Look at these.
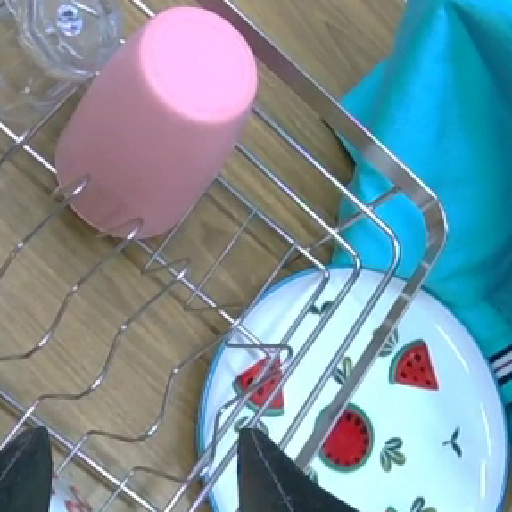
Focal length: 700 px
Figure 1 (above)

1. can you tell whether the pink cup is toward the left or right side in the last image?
Left
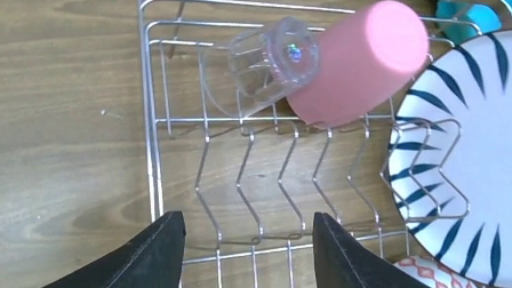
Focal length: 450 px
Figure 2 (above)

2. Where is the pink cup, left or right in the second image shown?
Right
